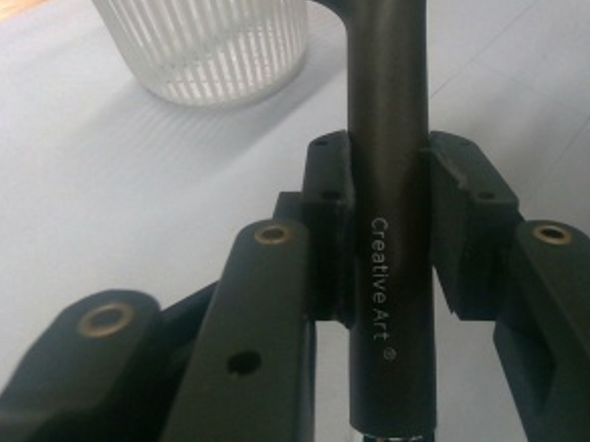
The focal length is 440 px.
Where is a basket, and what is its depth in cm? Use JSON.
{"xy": [199, 31], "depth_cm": 23.4}
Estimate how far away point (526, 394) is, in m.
0.073
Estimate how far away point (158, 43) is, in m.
0.240
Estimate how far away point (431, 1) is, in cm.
36.5
